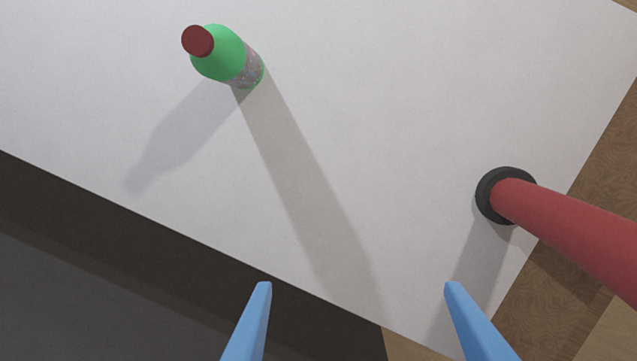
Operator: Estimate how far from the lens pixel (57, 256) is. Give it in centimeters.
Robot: I'd estimate 77.8 cm.
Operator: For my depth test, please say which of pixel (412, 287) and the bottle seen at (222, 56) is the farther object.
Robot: It would be pixel (412, 287).
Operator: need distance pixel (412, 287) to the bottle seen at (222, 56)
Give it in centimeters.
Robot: 45.5 cm
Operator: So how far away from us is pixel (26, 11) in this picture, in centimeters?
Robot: It's about 57.1 cm away.
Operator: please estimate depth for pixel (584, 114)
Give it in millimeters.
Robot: Maybe 558 mm.
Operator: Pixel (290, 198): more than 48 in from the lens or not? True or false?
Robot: false
